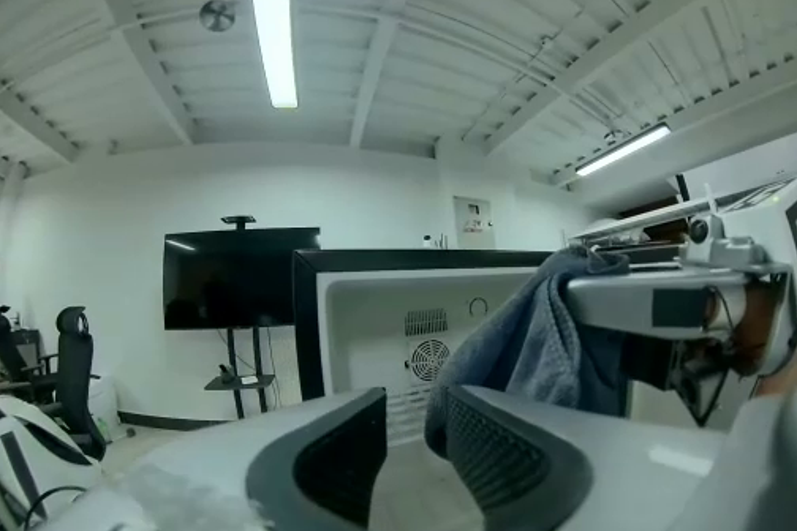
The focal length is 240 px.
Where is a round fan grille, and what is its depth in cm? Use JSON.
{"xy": [430, 354], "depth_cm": 44.0}
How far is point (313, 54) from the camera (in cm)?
131.8
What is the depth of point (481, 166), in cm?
264.4
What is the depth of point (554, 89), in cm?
161.5
